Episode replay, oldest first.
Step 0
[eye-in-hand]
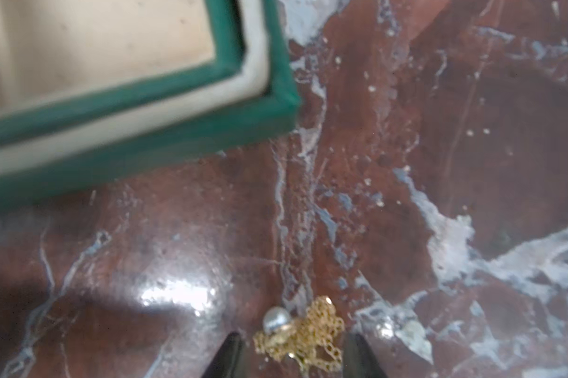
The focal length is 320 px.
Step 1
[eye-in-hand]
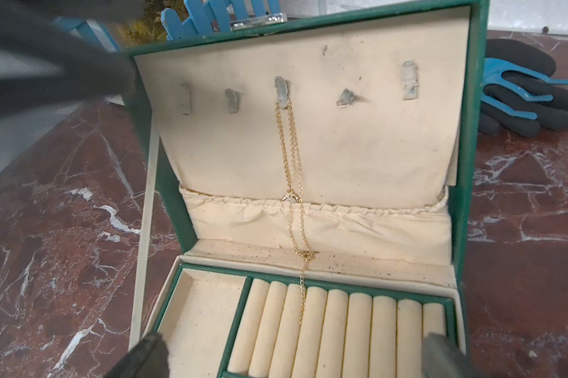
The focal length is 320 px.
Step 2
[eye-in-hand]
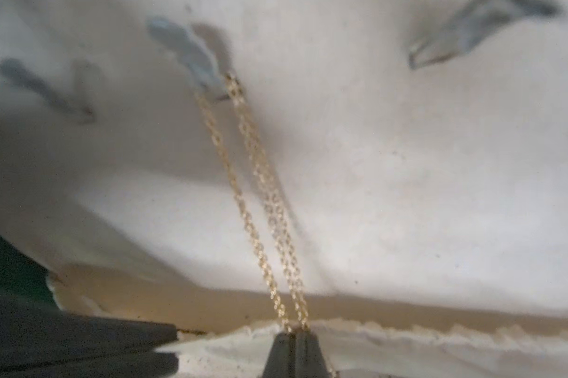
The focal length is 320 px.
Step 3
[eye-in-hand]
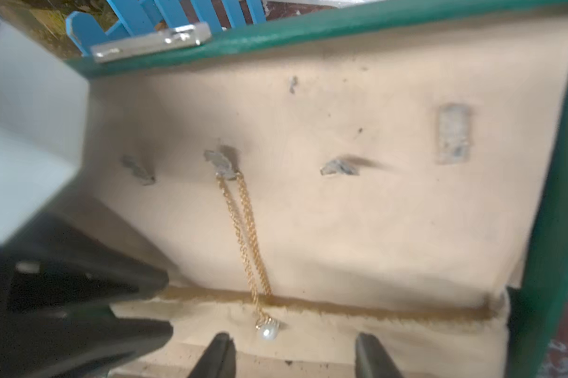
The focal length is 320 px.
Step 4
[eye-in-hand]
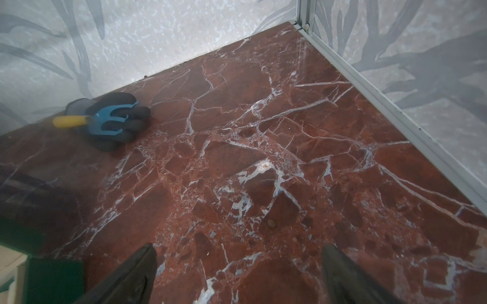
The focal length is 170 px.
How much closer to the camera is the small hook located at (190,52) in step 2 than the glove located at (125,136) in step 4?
24.1 centimetres
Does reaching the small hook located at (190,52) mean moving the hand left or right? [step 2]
Left
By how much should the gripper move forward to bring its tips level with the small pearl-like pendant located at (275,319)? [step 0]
1.6 centimetres
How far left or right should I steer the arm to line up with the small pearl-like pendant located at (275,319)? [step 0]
Left 0.7 centimetres
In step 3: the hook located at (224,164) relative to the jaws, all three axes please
Left 2.7 centimetres / up 3.5 centimetres / forward 4.5 centimetres
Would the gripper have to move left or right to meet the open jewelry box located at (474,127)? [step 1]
Right
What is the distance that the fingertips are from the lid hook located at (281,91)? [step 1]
15.2 centimetres
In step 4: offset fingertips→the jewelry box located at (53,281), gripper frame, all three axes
Left 20.6 centimetres / down 11.6 centimetres / forward 4.6 centimetres
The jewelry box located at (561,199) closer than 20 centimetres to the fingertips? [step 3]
Yes
